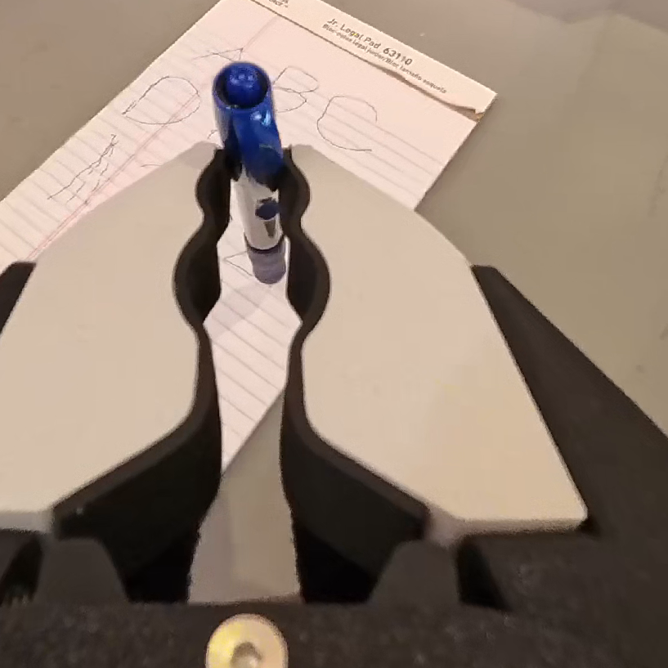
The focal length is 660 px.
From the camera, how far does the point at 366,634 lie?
0.06m

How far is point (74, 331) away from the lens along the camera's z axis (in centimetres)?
8.1

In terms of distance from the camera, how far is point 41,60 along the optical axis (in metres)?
0.26

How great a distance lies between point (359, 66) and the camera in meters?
0.27

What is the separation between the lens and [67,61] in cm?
25.9

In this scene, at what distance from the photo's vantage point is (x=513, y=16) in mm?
291

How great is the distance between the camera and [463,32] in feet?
0.94

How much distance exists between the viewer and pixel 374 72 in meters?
0.27

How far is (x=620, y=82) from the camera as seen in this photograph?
0.28 m
